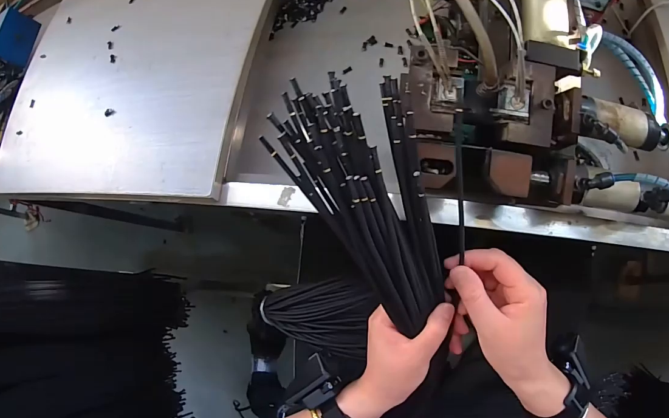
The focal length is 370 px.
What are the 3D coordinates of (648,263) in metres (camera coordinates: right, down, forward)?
(0.832, 0.127, 0.729)

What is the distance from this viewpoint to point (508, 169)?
26.2 cm

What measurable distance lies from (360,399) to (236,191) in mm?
236

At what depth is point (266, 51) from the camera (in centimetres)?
51.2

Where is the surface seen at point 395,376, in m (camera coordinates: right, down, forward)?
(0.049, 0.142, 0.290)

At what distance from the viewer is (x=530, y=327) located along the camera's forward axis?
9.74 inches

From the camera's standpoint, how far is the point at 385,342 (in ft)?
0.980

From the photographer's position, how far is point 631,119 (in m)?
0.236

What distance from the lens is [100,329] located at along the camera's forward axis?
1.772ft

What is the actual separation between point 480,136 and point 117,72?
46.3cm

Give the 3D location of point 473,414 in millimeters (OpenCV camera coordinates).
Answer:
(172, 262, 399)

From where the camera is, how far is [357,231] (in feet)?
0.816

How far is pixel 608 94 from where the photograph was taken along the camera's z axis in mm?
411

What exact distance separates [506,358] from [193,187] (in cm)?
32.5

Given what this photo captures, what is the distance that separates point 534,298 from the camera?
24.9 cm
